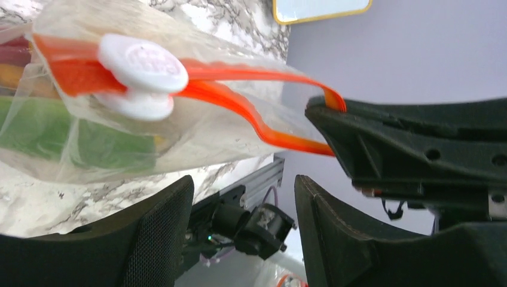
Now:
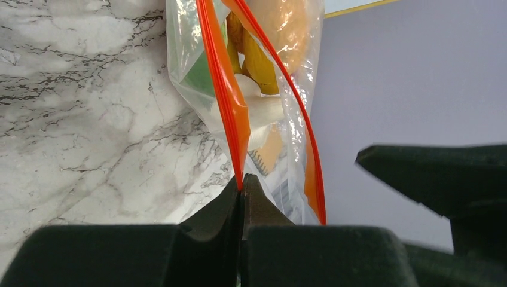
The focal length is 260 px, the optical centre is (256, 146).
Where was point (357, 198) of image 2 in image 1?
[328, 186]
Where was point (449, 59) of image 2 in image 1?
[399, 63]
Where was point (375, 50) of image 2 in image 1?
[341, 55]
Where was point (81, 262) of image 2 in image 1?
on the gripper
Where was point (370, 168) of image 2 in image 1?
moved
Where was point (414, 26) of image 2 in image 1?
[371, 36]
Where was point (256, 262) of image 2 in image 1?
on the gripper
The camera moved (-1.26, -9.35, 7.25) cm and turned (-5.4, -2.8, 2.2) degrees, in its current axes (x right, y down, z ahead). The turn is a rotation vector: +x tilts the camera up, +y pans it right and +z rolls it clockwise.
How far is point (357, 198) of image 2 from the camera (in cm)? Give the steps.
Same point in image 1: (328, 186)
Lens distortion: small
With the camera's turn undone = (328, 186) rotated by (5.4, 2.8, -2.2) degrees = (342, 159)
Parallax in y = 159 - 198 = -39 px
Pixels from centre = 159 - 146 = 13 px
Depth = (focal length * move down - pixels from centre * move ahead) / parallax = (260 * (-9.35) - 13 * 7.25) / (-39) = (-2431 - 94.25) / (-39) = -2525.25 / (-39) = 64.8 cm
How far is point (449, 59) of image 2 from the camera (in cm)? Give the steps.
Same point in image 1: (399, 63)
Lens distortion: small
With the camera's turn undone = (399, 63) rotated by (5.4, 2.8, -2.2) degrees = (418, 26)
Parallax in y = 26 - 59 = -33 px
Pixels from centre = 26 - 146 = -120 px
Depth = (focal length * move down - pixels from centre * move ahead) / parallax = (260 * (-9.35) - (-120) * 7.25) / (-33) = (-2431 - (-870)) / (-33) = -1561 / (-33) = 47.3 cm
